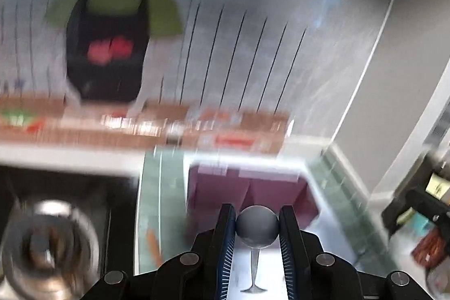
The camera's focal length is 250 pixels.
For this image, determine the depth of the smooth grey metal ball. Answer in millimeters. Roughly is fine.
=> About 113 millimeters
How much jaw opening does the smooth grey metal ball require in millimeters? Roughly is fine.
=> About 21 millimeters
